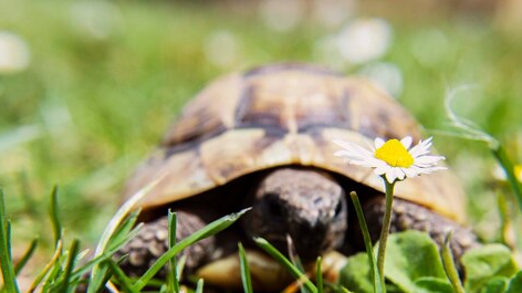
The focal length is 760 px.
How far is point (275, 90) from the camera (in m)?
0.225
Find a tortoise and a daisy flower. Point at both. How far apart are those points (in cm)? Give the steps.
Tortoise: at (282, 173), depth ≈ 20.5 cm
Daisy flower: at (389, 171), depth ≈ 15.3 cm
Offset across the image ≈ 2.1 cm
Depth offset = 20.5 − 15.3 = 5.2 cm
Total distance = √(offset across the image² + depth offset²) = √(2.1² + 5.2²) = 5.6 cm
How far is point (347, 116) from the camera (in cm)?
22.0
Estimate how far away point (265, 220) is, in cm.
19.9
